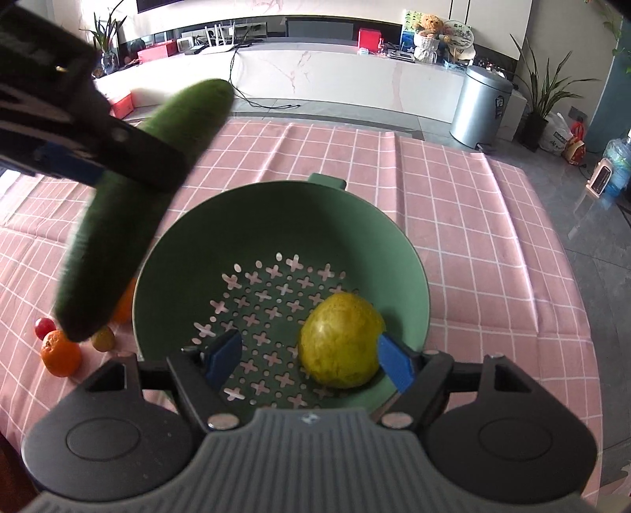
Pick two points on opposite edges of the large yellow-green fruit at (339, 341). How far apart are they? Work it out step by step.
Actual size ≈ 6.5 cm
Endpoints: (332, 387), (348, 293)
Size in pixels = √((348 − 332)² + (387 − 293)²) = 95 px
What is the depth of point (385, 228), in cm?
21.5
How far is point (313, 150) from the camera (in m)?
0.41
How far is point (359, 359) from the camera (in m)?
0.17
